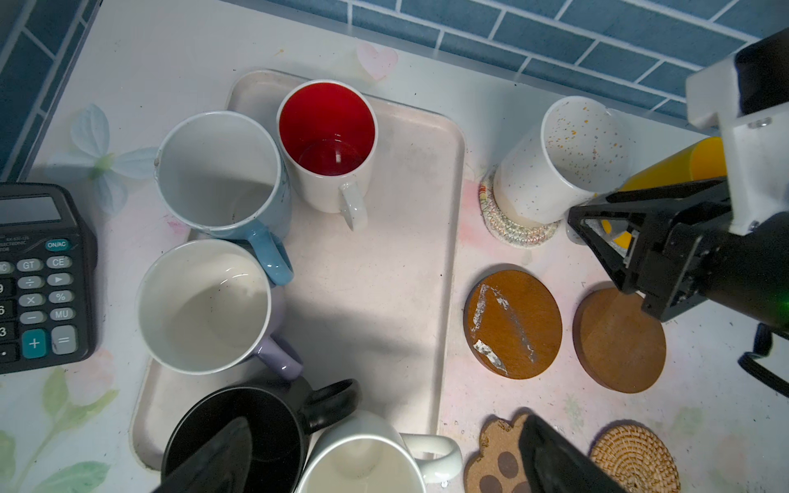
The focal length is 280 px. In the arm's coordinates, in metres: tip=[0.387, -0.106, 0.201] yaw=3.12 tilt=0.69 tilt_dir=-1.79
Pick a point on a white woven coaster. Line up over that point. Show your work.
White woven coaster: at (508, 230)
Where the gripper would land: (351, 364)
Error right in the picture ≈ 0.179 m
Error up in the picture ≈ 0.136 m
Picture right, in the arm's axes = (cos(yaw), sin(yaw)) = (cos(3.12), sin(3.12)) = (-1.000, 0.022)
Picture up, in the arm's axes = (-sin(yaw), cos(yaw)) = (-0.022, -1.000)
Move = error right × picture right + error up × picture up = 0.179 × (-1.000, 0.022) + 0.136 × (-0.022, -1.000) = (-0.182, -0.132) m
New position = tip + move = (0.387, -0.106) + (-0.182, -0.132) = (0.205, -0.238) m
Length of the move = √((-0.182)² + (-0.132)²) = 0.225 m
Lined up to begin with (within 0.02 m)? 0.225 ≥ 0.02, so no
